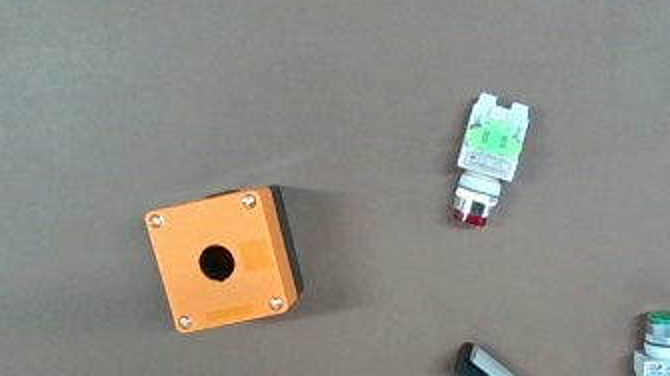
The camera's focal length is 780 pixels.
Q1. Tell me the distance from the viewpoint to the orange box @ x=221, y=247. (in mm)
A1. 475 millimetres

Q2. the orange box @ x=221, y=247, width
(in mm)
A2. 82 millimetres

